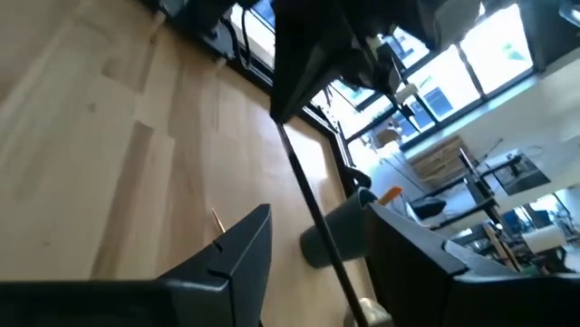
Q1. How far does the spot at pixel (x=235, y=44) lie from the point of view of this shot? (in centimetres)
A1. 51.7 centimeters.

Q2. Let me know the depth of the spot at pixel (x=7, y=200). (in centimetres)
A2. 18.7 centimeters.

Q3. Determine whether the spot at pixel (x=496, y=188) or the spot at pixel (x=520, y=207) is closer to the camera.
A3. The spot at pixel (x=496, y=188).

Q4. Determine the distance from the spot at pixel (x=430, y=146) to the spot at pixel (x=496, y=188). (in centimetres)
A4. 188.1 centimeters.

Q5. How much distance separates the camera from the spot at pixel (x=320, y=193)? (in centimetres)
A5. 51.8 centimeters.

Q6. Which has the lower depth value, the spot at pixel (x=430, y=146) or the spot at pixel (x=314, y=71)?
A6. The spot at pixel (x=314, y=71).

Q7. what's the real distance the spot at pixel (x=520, y=207) to the spot at pixel (x=235, y=44)
(in centimetres)
A7. 485.6 centimeters.

